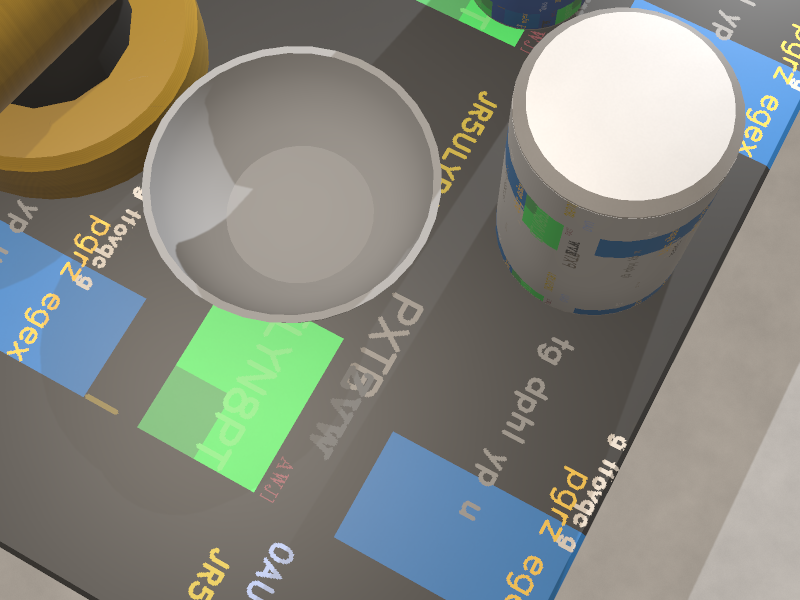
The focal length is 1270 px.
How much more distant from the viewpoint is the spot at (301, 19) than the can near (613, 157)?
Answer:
~5.6 inches
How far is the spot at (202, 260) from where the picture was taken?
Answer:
~19.1 inches
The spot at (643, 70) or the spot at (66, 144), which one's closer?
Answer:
the spot at (643, 70)
